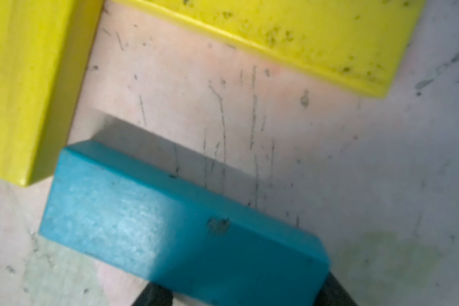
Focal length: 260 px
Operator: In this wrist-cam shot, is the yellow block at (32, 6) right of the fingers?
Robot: no
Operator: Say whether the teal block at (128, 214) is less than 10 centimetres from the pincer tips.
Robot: yes
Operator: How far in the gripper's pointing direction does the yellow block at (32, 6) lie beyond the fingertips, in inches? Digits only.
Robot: 0.7
